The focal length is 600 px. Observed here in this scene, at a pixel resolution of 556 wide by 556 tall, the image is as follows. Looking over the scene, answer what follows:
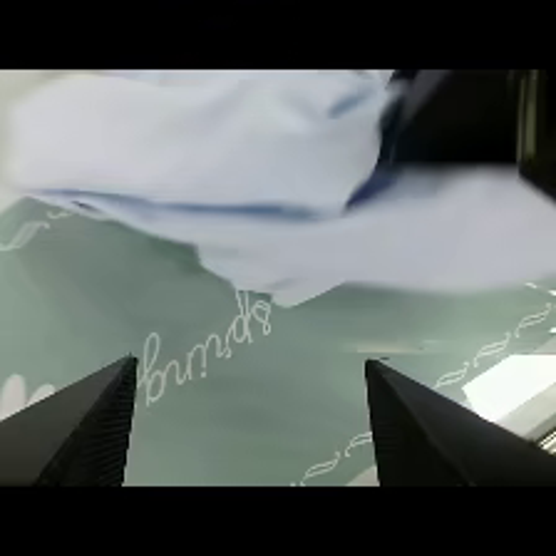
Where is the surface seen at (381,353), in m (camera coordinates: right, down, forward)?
(0.080, 0.043, 0.390)

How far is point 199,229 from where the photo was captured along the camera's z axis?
1.219 feet

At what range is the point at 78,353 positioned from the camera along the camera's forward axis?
0.361 metres

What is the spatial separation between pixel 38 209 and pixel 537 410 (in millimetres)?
353

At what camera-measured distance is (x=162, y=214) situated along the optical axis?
1.208ft

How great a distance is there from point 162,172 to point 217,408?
0.495 feet

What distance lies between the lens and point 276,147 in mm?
378

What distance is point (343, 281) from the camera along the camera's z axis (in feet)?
1.264

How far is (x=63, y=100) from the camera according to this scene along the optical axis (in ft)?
1.177

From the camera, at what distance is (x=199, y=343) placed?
1.222 ft

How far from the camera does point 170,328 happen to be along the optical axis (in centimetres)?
37.0

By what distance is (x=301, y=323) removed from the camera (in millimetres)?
382

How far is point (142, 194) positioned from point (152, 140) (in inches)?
1.35

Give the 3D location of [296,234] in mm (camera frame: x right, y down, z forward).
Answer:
(24, -34, 380)

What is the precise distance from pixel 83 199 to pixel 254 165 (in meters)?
0.107

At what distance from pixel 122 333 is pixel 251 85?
175mm

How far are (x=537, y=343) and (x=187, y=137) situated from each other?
27.2 cm

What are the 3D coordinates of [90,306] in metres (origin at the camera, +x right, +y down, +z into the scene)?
(-0.102, 0.011, 0.362)
